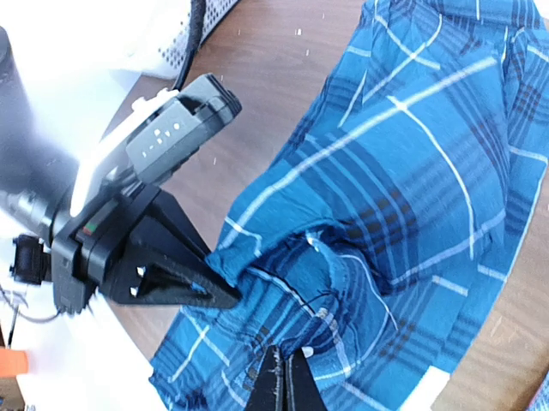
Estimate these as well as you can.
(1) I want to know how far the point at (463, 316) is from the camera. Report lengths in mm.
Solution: Close to 201 mm.
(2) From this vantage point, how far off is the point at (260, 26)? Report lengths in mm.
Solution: I'd estimate 436 mm.
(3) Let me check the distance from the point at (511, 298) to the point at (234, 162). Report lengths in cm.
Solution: Around 34.5 cm.
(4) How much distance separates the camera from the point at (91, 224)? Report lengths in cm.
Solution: I'd estimate 12.0 cm.
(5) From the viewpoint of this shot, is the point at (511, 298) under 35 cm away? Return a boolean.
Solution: true
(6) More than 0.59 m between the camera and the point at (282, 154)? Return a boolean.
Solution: false
